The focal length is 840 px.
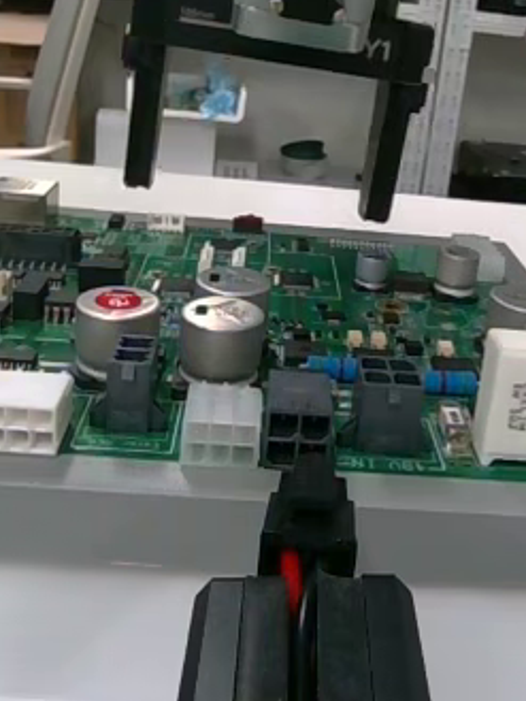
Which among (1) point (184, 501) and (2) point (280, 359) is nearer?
(1) point (184, 501)

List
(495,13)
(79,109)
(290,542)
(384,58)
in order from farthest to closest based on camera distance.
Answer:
(79,109) > (495,13) > (384,58) > (290,542)

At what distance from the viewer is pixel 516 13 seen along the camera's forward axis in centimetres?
232.1

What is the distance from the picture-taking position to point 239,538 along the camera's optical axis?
154 millimetres

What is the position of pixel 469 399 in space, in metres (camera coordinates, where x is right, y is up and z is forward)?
(0.047, -0.011, 0.190)

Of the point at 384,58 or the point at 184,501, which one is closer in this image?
the point at 184,501

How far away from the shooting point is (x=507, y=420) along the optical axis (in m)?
0.16

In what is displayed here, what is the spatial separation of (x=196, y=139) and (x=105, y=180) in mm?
1763

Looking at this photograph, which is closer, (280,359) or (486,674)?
(486,674)

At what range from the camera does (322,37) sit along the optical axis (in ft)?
0.76

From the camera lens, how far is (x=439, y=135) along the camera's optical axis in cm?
258.4

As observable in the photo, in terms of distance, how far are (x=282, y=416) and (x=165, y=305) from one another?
8.0 centimetres

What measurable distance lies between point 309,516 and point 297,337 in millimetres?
91

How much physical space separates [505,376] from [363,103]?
287.9cm

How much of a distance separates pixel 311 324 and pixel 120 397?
2.85 inches

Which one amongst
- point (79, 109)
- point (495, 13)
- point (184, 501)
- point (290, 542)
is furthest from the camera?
point (79, 109)

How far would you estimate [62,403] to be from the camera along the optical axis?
6.42 inches

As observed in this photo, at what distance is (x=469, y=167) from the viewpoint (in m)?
2.76

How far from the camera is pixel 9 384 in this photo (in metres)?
0.16

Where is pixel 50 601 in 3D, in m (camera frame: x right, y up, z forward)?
(-0.039, -0.046, 0.168)

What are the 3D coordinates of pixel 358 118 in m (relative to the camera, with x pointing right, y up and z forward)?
(0.342, 0.832, 2.906)

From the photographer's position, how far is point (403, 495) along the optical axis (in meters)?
0.15
